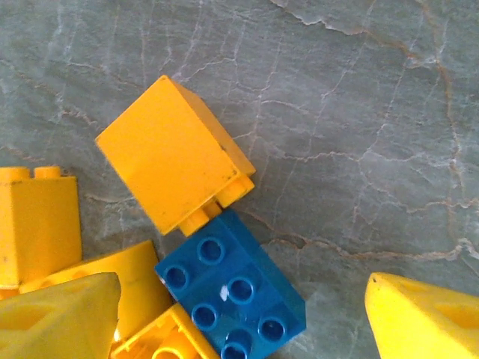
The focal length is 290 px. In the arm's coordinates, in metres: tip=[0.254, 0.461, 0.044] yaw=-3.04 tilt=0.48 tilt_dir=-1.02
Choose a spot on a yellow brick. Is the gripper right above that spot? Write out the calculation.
Yellow brick: pixel (168, 147)
Going straight down, the gripper lands at: (244, 285)
Error right in the image ~ -0.021 m
Error up in the image ~ 0.044 m
Image right, in the arm's axes = (cos(yaw), sin(yaw)) = (cos(-3.04), sin(-3.04)) = (-0.995, -0.101)
Image up, in the arm's axes = (-sin(yaw), cos(yaw)) = (0.101, -0.995)
Move = error right * image right + error up * image up = -0.021 * (-0.995, -0.101) + 0.044 * (0.101, -0.995) = (0.025, -0.042) m
New position = tip + move = (0.254, 0.461) + (0.025, -0.042) = (0.279, 0.419) m
Distance to move = sqrt(0.025**2 + (-0.042)**2) = 0.049 m
Lined up (within 0.02 m)? 0.049 >= 0.02, so no
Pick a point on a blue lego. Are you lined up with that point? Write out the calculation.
Blue lego: pixel (225, 280)
Going straight down, the gripper lands at: (244, 285)
Error right in the image ~ -0.007 m
Error up in the image ~ 0.001 m
Image right, in the arm's axes = (cos(yaw), sin(yaw)) = (cos(-3.04), sin(-3.04)) = (-0.995, -0.101)
Image up, in the arm's axes = (-sin(yaw), cos(yaw)) = (0.101, -0.995)
Move = error right * image right + error up * image up = -0.007 * (-0.995, -0.101) + 0.001 * (0.101, -0.995) = (0.007, 0.000) m
New position = tip + move = (0.254, 0.461) + (0.007, 0.000) = (0.261, 0.461) m
Distance to move = sqrt(0.007**2 + 0.000**2) = 0.007 m
Lined up (within 0.02 m)? 0.007 < 0.02, so yes
